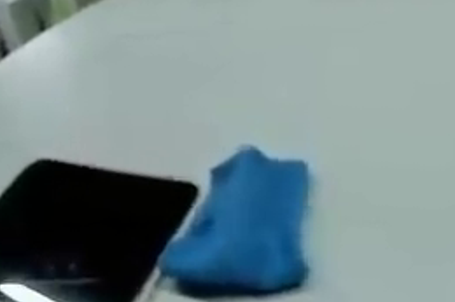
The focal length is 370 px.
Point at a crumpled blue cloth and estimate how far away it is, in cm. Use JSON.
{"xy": [245, 220], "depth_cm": 23.2}
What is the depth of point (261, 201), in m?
0.243
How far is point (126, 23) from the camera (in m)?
0.812
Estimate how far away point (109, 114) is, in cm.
44.0
